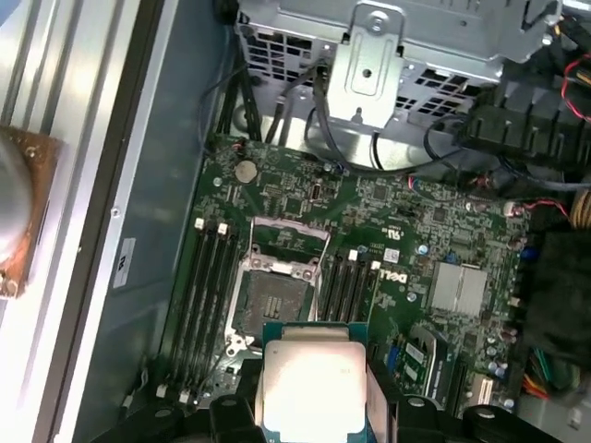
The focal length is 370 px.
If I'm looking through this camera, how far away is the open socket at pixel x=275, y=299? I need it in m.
Roughly 0.327 m.

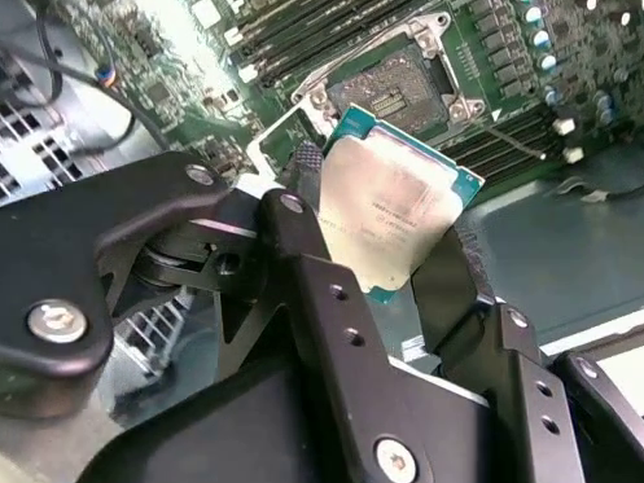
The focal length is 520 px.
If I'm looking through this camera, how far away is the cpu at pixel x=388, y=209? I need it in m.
Roughly 0.145 m.

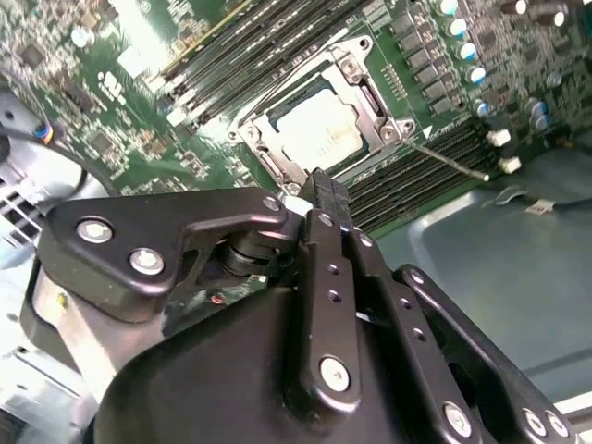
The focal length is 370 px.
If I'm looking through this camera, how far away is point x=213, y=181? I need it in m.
Roughly 0.249 m.

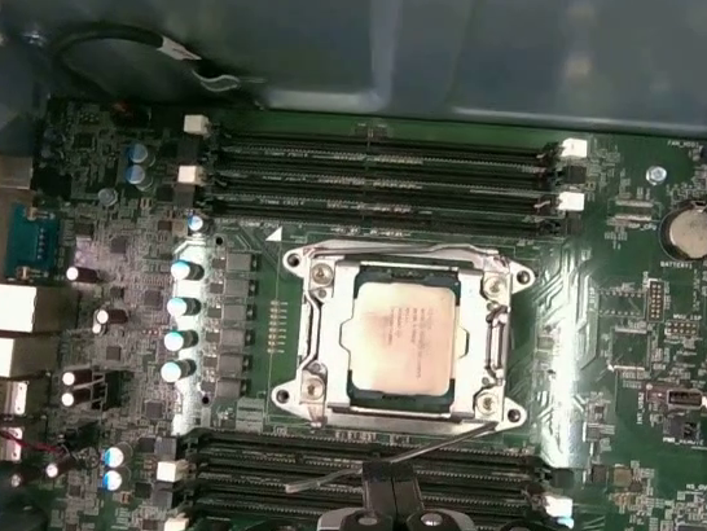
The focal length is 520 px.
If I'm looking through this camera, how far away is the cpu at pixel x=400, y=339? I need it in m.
Roughly 0.201 m.

